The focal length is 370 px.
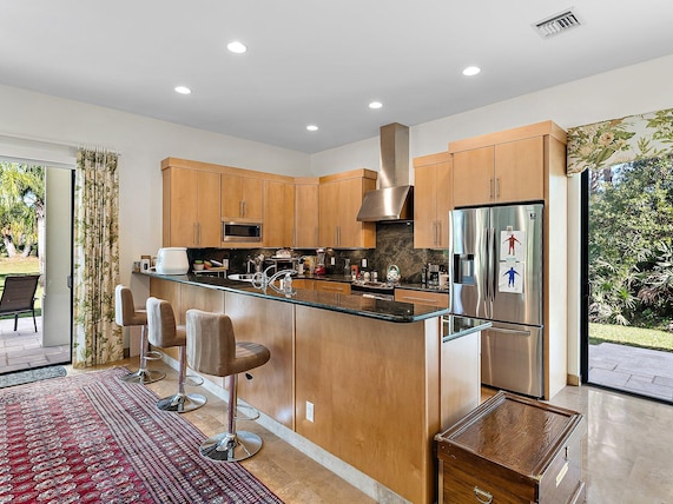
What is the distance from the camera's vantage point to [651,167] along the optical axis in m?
3.39

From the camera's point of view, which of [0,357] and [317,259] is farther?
[317,259]

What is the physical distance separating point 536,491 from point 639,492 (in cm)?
119

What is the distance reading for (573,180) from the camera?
368 cm

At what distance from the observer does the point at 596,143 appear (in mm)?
3421

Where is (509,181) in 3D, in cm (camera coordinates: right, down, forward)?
(167, -68, 353)

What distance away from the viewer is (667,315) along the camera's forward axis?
11.1ft

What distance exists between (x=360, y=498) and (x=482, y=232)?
2.58 meters

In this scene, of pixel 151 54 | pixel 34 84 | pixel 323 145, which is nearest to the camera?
pixel 151 54

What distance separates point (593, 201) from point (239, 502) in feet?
13.2

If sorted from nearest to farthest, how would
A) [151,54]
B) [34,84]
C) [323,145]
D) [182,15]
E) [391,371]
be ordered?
[391,371] → [182,15] → [151,54] → [34,84] → [323,145]

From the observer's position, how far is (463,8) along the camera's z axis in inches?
101

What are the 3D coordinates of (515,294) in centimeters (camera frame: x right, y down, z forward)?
(170, 41, 347)

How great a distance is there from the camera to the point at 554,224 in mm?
3438

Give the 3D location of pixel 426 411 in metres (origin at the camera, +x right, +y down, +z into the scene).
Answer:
(0.45, 0.79, 1.82)

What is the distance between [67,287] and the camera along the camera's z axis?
4.97m

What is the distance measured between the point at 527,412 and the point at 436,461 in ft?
2.00

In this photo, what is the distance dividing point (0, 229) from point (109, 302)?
1.55 metres

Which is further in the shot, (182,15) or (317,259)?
(317,259)

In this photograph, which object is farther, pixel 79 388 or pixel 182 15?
pixel 79 388

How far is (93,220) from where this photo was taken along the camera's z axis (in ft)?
14.1

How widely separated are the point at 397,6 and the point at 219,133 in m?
3.63

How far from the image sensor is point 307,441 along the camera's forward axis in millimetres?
2458
